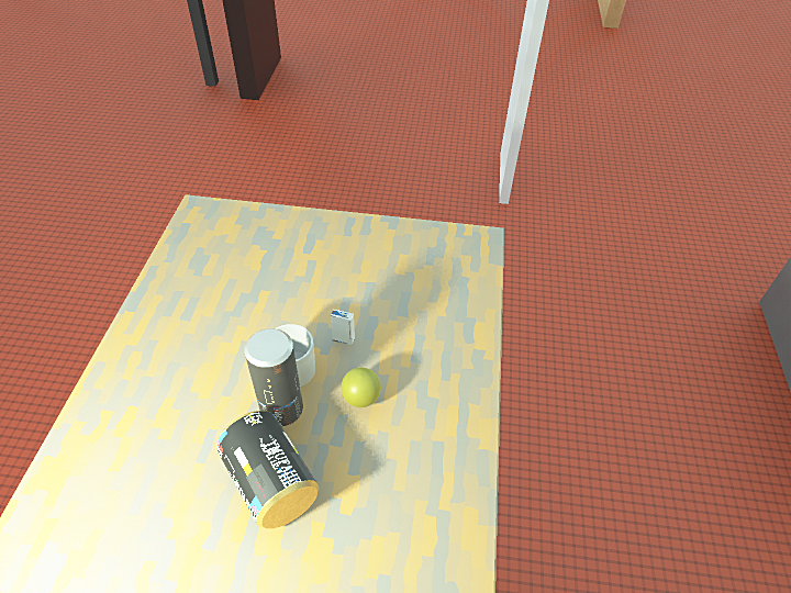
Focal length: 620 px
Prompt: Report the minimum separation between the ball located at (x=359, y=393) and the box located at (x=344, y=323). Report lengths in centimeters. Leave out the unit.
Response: 6.1

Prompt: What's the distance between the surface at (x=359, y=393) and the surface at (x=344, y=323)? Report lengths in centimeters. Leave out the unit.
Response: 10.9

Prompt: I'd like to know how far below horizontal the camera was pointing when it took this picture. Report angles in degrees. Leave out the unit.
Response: 48

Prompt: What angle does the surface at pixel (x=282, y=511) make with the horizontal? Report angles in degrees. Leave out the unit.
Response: 90

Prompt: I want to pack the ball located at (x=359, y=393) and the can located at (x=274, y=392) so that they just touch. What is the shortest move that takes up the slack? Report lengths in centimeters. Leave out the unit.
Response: 4.9

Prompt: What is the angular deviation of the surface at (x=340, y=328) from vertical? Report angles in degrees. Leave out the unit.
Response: 0

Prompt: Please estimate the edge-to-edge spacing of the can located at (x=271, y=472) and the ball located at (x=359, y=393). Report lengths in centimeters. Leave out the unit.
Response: 8.6

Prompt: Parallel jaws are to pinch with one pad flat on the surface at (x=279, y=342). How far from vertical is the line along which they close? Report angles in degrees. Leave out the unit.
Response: 0

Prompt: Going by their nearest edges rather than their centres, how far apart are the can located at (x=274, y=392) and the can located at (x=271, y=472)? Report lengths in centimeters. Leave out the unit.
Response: 0.7

